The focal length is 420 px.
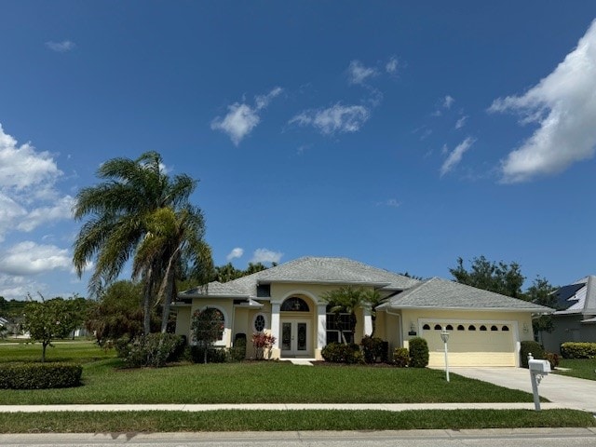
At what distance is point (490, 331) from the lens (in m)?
20.8

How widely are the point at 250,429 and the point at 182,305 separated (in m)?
16.1

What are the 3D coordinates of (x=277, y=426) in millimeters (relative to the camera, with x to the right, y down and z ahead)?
(-373, 3627, 7441)

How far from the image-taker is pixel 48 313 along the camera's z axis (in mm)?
18734

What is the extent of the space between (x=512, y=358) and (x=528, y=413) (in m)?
13.6

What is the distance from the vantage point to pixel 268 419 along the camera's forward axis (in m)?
7.85

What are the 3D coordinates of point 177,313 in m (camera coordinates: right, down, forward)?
(-6.60, 4.92, 22.84)

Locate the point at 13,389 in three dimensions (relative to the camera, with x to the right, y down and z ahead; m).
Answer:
(-8.18, 4.78, 12.01)

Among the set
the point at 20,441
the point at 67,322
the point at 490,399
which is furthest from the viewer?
the point at 67,322

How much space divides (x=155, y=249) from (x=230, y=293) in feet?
15.8

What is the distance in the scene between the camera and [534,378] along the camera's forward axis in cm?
886

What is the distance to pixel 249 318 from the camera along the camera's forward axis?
75.2 ft

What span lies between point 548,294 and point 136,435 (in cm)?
3078

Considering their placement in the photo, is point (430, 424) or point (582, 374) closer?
point (430, 424)

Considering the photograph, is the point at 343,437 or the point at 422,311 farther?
the point at 422,311

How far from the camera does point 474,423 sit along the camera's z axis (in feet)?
25.7

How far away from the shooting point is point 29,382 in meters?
12.2

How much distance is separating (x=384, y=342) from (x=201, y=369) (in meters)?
9.10

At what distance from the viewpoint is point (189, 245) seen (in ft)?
64.6

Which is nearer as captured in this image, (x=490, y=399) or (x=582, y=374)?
(x=490, y=399)

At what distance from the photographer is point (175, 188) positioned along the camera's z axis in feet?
67.1

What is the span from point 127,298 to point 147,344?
15.1 meters

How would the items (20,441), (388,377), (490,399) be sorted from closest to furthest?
(20,441)
(490,399)
(388,377)
